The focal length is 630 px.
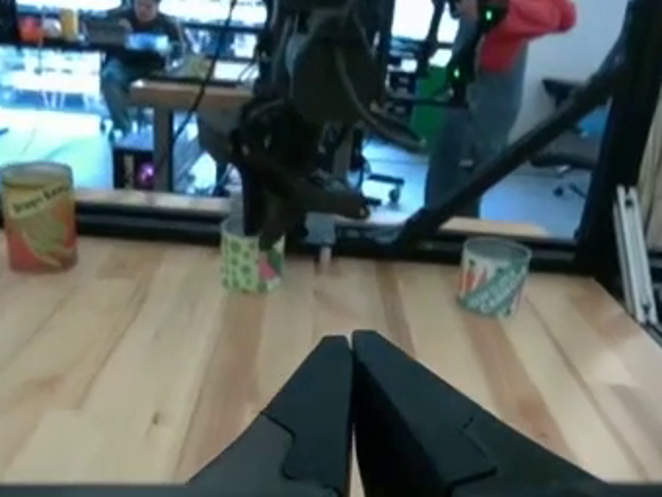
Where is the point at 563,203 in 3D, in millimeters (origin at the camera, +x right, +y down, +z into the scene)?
(1309, -253, 3660)

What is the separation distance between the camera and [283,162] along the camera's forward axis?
50.9cm

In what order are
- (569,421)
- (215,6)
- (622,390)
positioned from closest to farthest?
(569,421)
(622,390)
(215,6)

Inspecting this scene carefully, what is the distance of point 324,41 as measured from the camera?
43.6cm

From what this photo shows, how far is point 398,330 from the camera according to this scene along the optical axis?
569 millimetres

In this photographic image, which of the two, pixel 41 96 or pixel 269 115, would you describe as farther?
pixel 41 96

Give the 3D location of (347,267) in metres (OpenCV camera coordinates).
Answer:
(0.017, 0.021, 0.689)

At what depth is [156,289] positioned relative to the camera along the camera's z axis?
0.59m

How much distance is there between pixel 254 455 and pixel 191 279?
1.886 feet

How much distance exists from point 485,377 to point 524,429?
0.07 metres

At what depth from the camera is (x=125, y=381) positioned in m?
0.45

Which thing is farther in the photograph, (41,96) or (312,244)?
(41,96)

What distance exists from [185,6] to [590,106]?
3.44 metres

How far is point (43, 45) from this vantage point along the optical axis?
3.47 metres

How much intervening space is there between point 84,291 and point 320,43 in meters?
0.32

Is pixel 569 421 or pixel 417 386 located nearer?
pixel 417 386

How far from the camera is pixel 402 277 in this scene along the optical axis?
26.80 inches

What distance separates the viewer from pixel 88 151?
3.58 meters

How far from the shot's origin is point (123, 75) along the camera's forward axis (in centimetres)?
341.9

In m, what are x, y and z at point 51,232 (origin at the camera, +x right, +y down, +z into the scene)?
(-0.271, -0.015, 0.594)

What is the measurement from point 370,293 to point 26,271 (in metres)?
0.34

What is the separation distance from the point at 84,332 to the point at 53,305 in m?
0.06

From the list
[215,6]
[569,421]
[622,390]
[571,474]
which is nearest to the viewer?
[571,474]
